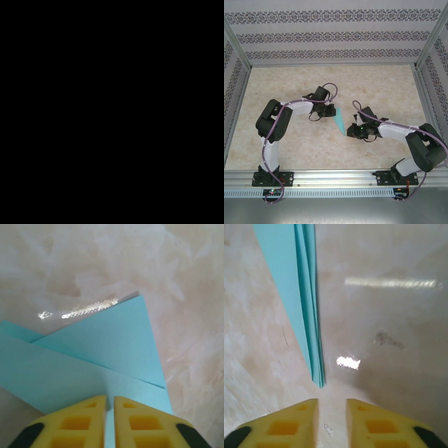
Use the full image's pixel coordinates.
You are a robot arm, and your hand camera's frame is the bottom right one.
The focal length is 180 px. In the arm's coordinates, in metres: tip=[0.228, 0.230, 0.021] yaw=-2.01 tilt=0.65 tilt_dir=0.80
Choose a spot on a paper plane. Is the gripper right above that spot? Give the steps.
Paper plane: pixel (297, 293)
Spot straight below the gripper: (348, 394)
Error right in the image: about -0.035 m
Error up in the image: about 0.056 m
Image right, in the arm's axes = (cos(yaw), sin(yaw)) = (cos(-2.01), sin(-2.01)) = (-0.425, -0.905)
Image up, in the arm's axes = (-sin(yaw), cos(yaw)) = (0.905, -0.425)
Move = error right * image right + error up * image up = -0.035 * (-0.425, -0.905) + 0.056 * (0.905, -0.425) = (0.066, 0.008) m
Target = tip + move = (0.228, 0.230) + (0.066, 0.008) = (0.294, 0.238) m
Distance to move = sqrt(0.066^2 + 0.008^2) = 0.066 m
Lined up (within 0.02 m)? 0.066 >= 0.02, so no
